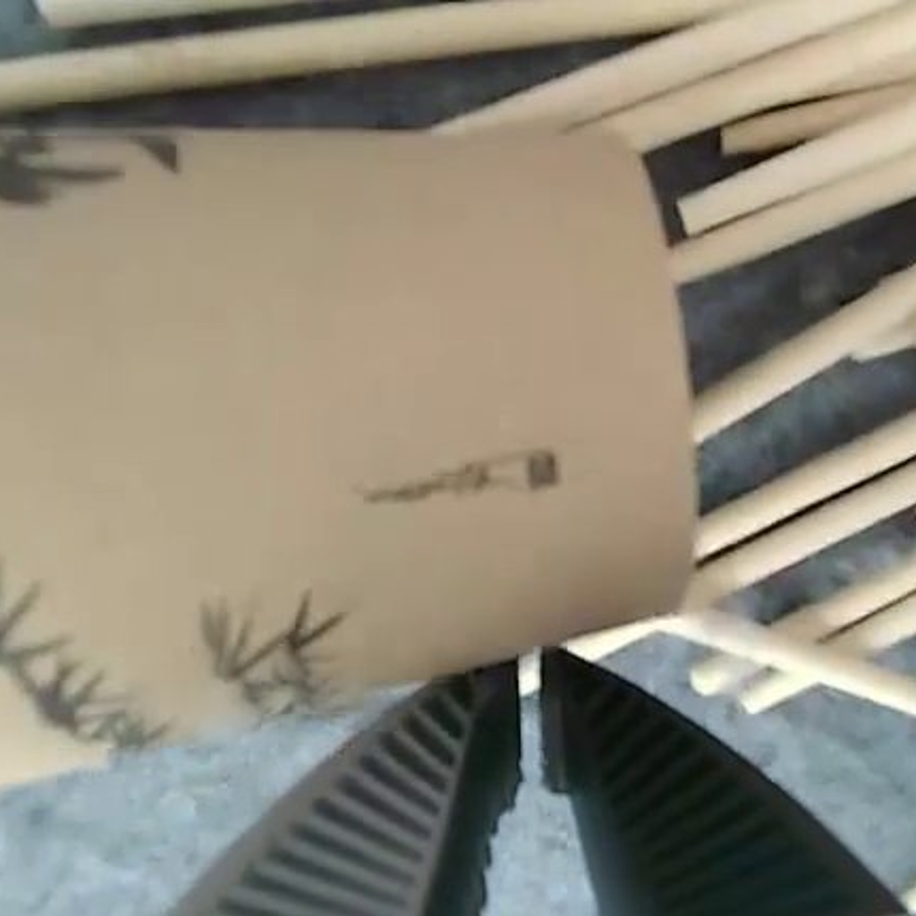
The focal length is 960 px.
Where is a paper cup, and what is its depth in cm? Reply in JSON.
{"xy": [281, 404], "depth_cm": 8.4}
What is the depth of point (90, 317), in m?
0.080
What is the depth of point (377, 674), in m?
0.099
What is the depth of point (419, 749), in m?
0.102
